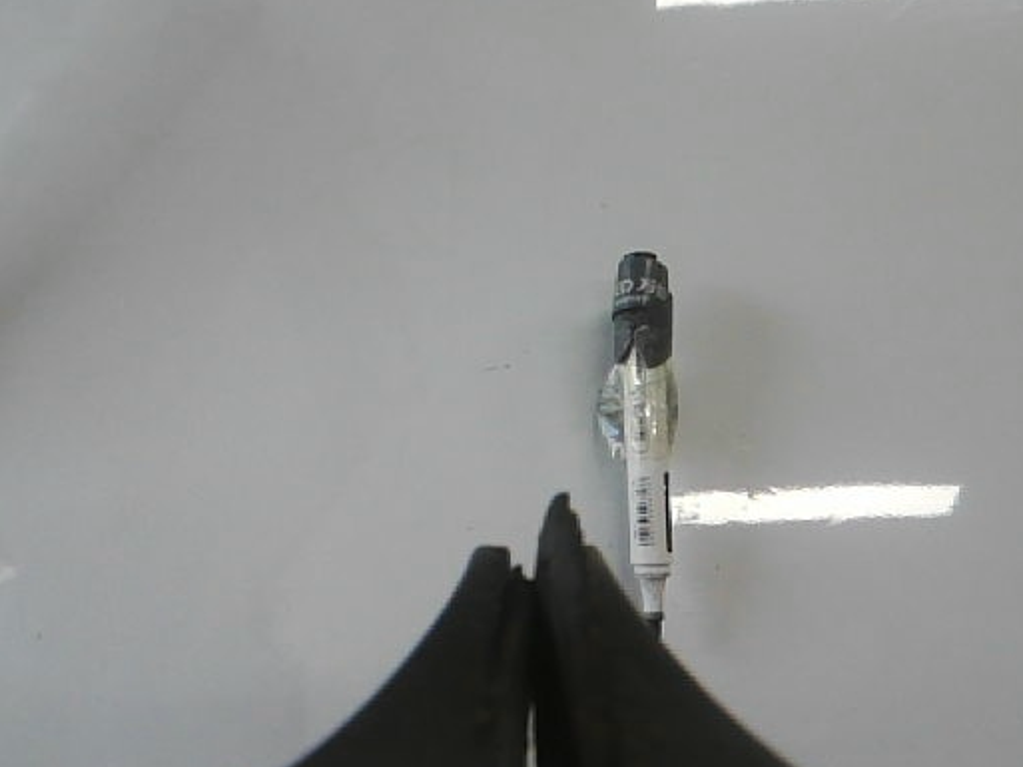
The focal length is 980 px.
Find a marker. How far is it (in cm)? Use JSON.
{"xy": [639, 397], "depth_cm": 34.6}
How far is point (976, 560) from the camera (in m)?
0.358
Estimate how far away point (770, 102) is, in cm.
39.2
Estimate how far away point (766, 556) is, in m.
0.360
